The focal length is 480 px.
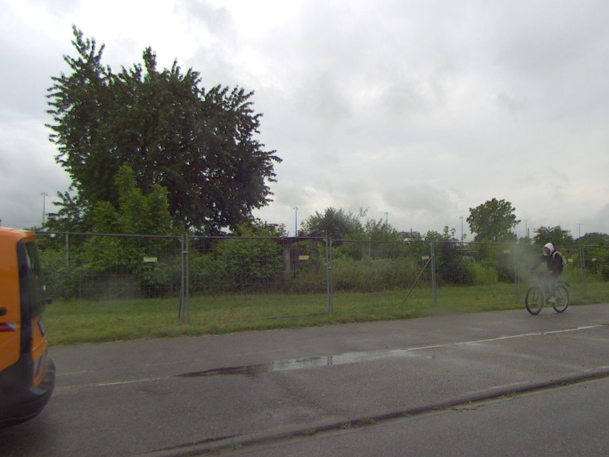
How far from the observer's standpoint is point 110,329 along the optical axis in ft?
28.4

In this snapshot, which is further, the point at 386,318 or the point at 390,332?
the point at 386,318

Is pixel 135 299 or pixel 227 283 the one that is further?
pixel 227 283

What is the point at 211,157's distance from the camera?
81.0 ft

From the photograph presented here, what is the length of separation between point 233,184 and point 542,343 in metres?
21.6

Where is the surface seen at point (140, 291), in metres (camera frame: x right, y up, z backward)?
(-5.59, -2.07, -16.45)

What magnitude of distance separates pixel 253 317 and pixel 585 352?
6115mm

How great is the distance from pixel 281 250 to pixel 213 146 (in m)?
7.15

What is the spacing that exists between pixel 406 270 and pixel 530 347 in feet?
47.7

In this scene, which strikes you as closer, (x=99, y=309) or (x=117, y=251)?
(x=99, y=309)

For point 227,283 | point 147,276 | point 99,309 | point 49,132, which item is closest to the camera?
point 99,309

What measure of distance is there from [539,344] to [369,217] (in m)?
20.4

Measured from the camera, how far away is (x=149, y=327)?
29.4 ft

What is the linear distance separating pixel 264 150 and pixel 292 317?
1829 centimetres

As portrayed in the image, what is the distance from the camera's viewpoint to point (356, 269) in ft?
68.0

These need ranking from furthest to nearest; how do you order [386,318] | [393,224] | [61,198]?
[393,224] > [61,198] > [386,318]

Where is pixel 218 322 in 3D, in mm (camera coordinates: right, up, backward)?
(-1729, -1806, -9604)

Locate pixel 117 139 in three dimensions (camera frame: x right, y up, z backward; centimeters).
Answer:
(-871, 395, -2286)

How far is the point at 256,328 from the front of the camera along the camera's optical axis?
31.8ft

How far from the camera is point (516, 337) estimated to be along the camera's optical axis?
837 centimetres

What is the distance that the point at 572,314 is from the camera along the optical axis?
11.3 m

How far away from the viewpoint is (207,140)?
2484cm

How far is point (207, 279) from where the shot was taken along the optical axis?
17.9 meters
